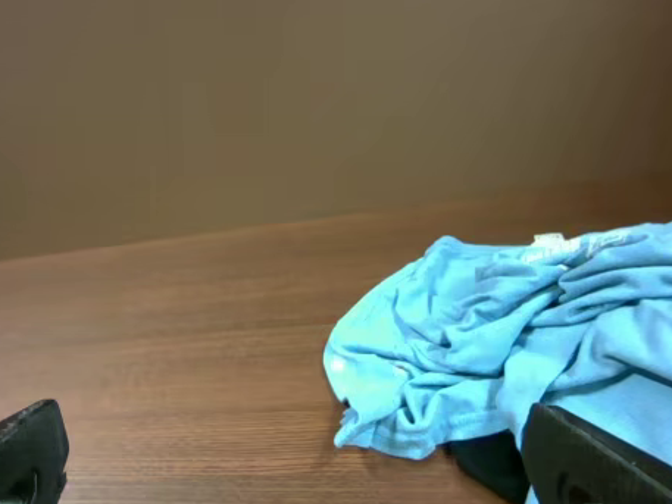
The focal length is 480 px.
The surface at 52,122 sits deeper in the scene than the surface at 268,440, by 261 mm.
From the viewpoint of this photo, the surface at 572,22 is 509 mm away.
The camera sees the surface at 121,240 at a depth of 662 mm.
